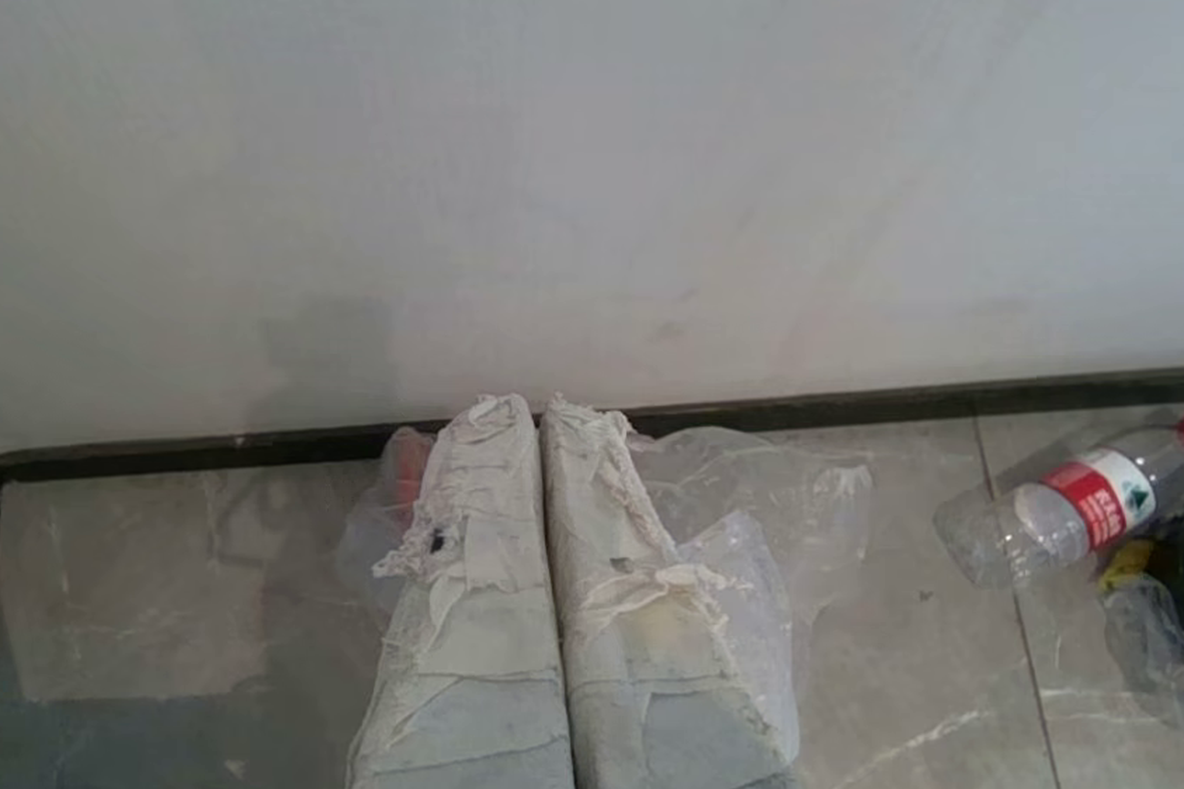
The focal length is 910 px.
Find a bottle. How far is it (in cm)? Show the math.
Position in the image: (1017, 536)
Opposite edges: (1076, 458), (1111, 541)
Apparent span = sqrt((1111 - 1076)^2 + (541 - 458)^2) = 90 px
Real span ≈ 6.2 cm
Depth = focal length * real span / apparent span = 910 * 6.2 / 90 = 62.7 cm
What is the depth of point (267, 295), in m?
0.52
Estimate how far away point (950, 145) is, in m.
0.41
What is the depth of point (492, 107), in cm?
37.9
